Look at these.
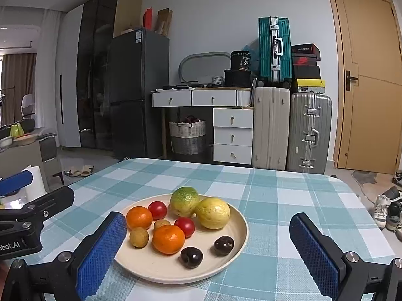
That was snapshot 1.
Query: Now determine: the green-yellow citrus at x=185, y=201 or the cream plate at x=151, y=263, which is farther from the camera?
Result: the green-yellow citrus
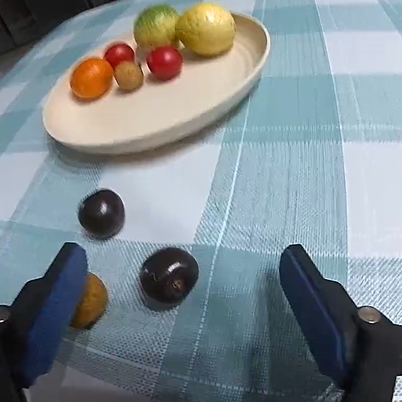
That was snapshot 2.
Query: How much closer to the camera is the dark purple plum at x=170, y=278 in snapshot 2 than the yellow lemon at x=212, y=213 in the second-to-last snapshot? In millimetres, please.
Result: 139 millimeters
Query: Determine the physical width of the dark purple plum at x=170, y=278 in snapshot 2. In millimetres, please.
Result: 24 millimeters
